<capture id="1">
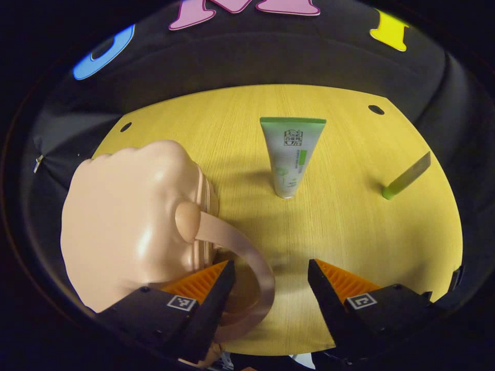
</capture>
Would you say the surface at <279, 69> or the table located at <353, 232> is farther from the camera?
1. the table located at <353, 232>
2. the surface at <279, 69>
2
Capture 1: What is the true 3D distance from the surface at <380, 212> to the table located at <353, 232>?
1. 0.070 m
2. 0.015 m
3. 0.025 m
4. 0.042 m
1
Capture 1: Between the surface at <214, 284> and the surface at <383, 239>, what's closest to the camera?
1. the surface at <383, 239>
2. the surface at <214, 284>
2
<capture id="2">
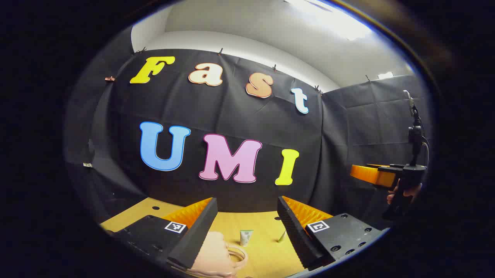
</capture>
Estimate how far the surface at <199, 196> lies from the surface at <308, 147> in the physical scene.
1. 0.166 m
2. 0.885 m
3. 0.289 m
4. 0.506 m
2
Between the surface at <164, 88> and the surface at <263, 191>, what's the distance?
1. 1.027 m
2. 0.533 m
1
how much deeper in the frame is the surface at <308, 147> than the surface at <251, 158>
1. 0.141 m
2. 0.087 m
1
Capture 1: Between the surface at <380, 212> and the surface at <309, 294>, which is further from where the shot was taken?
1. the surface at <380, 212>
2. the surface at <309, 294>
1
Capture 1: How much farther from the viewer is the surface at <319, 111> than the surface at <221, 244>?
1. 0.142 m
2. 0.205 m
2
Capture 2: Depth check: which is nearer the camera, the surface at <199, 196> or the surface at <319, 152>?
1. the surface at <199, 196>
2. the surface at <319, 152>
1
